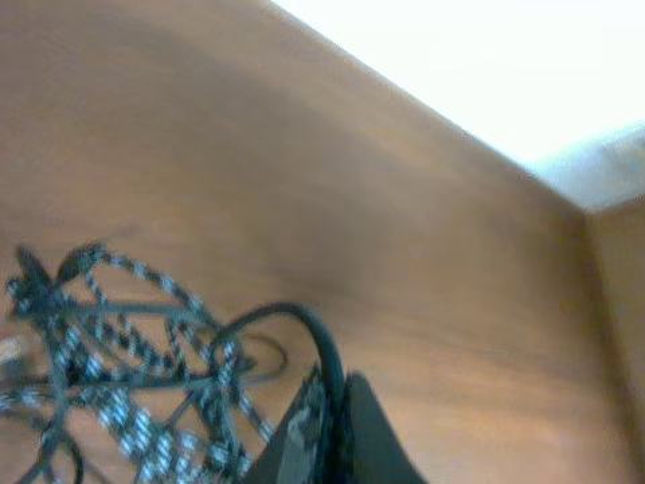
Query: Checking: how far is point x=23, y=227 from my camera right now, in centimetres? Return JSON.
Result: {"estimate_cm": 31.1}
Query: Checking: how far is point x=195, y=389 from my camera right now, in centimetres? Return JSON.
Result: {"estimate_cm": 33.8}
Query: Checking: how far is point x=468, y=264 from my camera right now, in centimetres? Return JSON.
Result: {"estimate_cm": 59.7}
Query: Checking: how far is point x=108, y=449 from my camera right now, in centimetres? Return JSON.
Result: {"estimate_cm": 29.9}
Query: Checking: how far is point x=53, y=264 from my camera right now, in centimetres? Return JSON.
Result: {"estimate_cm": 31.5}
Query: Checking: how far is point x=171, y=293 from my camera right now, in centimetres? Return JSON.
Result: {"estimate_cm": 35.5}
